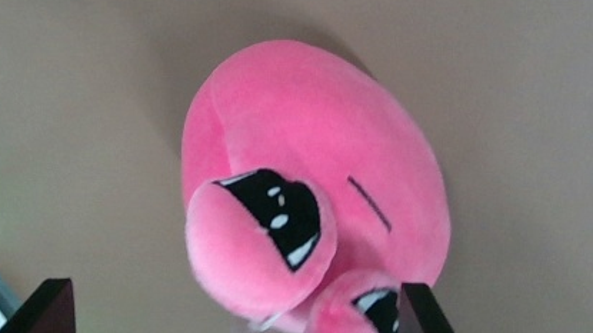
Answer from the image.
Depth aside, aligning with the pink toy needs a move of 0.026 m to the right and 0.008 m up.
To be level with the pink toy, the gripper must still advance 0.068 m.
